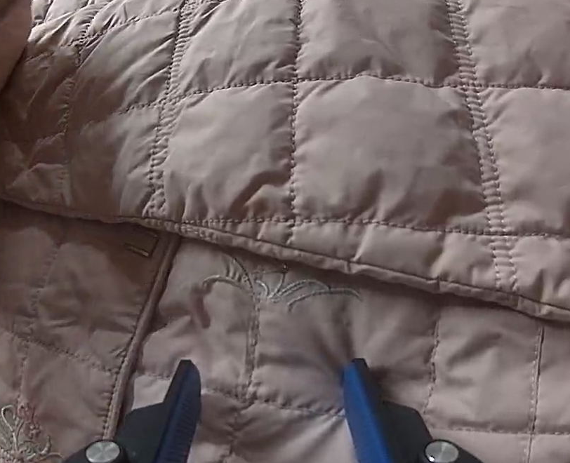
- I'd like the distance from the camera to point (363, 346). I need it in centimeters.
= 11.8
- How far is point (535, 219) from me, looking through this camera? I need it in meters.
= 0.110
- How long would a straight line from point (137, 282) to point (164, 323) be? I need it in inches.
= 0.8
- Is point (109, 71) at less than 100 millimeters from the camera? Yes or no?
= No.
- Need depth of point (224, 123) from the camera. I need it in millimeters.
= 141
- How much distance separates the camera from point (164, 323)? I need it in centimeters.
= 14.0
